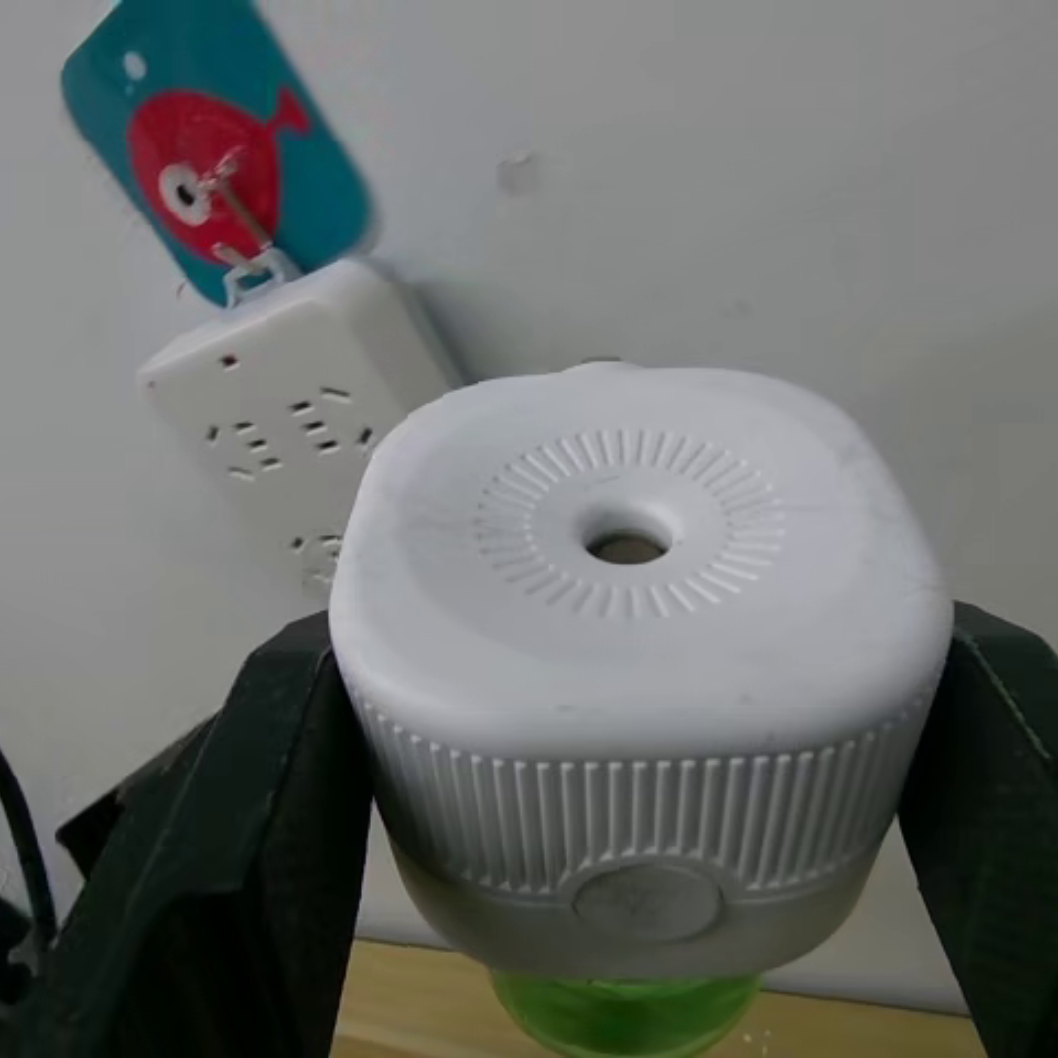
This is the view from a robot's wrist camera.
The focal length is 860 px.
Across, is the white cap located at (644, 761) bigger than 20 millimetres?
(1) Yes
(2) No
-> 1
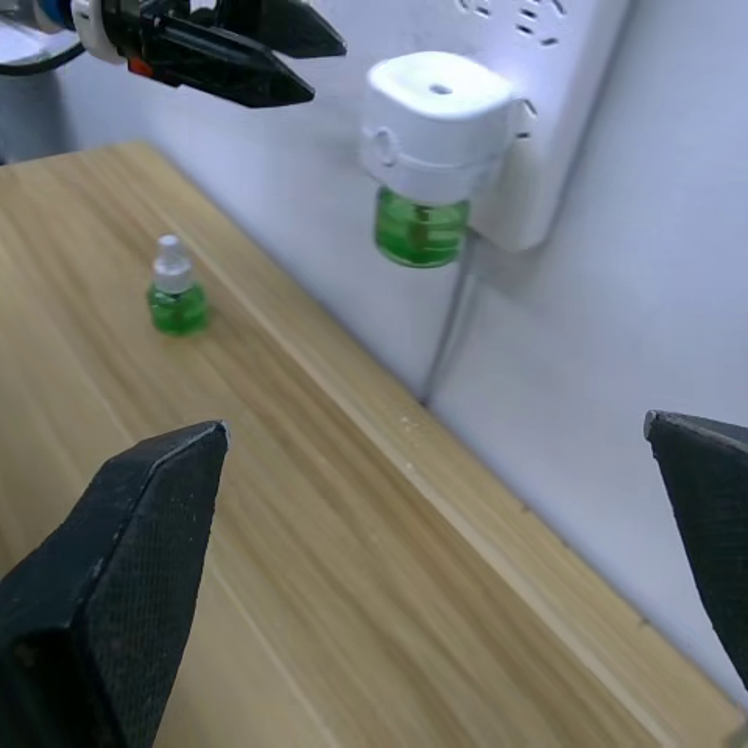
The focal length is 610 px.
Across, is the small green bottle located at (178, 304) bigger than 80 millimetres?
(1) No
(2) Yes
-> 1
